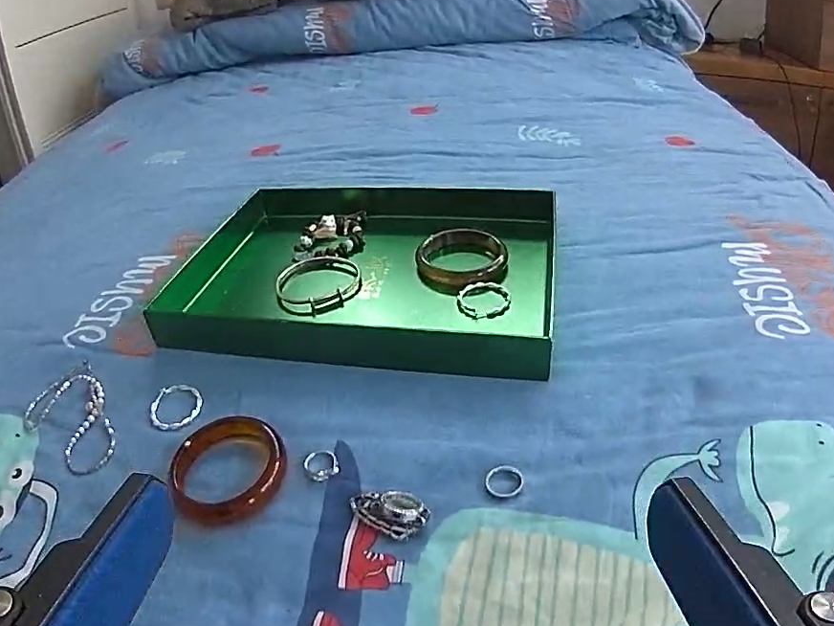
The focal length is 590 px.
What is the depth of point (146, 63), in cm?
137.1
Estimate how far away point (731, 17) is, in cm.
160.7
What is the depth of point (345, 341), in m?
0.387
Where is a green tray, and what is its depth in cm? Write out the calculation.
Location: (234, 267)
Edge pixels: (174, 274), (553, 285)
Apparent size = √((553 - 174)² + (285 - 274)²) = 379 px
True size ≈ 31.1 cm
Distance = focal length × true size / apparent size = 590 × 31.1 / 379 = 48.4 cm
